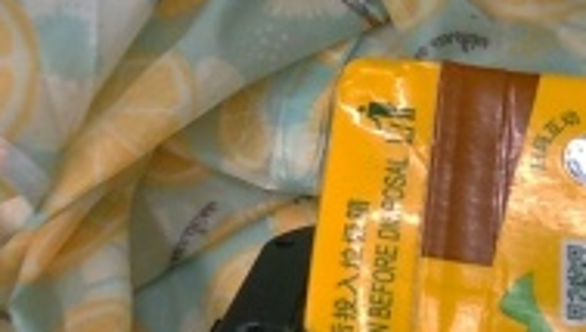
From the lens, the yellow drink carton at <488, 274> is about 7.4 cm away.
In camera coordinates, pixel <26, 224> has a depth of 17.4 cm.
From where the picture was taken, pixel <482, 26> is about 19.1 cm away.
